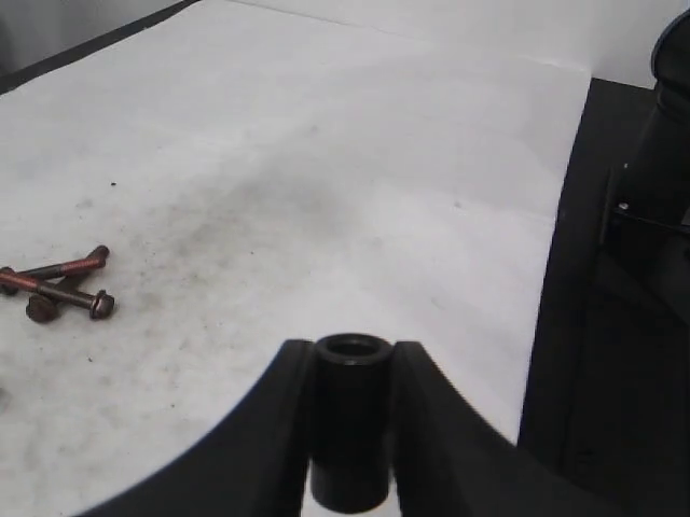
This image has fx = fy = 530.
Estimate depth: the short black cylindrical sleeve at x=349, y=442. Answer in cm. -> 10.7 centimeters, roughly.
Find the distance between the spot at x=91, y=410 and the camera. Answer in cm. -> 30.1 centimeters, roughly.
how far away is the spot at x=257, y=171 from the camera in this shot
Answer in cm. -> Roughly 48.8 centimeters.
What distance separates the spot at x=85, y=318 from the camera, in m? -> Roughly 0.351 meters.
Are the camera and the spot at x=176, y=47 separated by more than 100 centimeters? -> No.
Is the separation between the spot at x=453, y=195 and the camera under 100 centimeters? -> Yes.
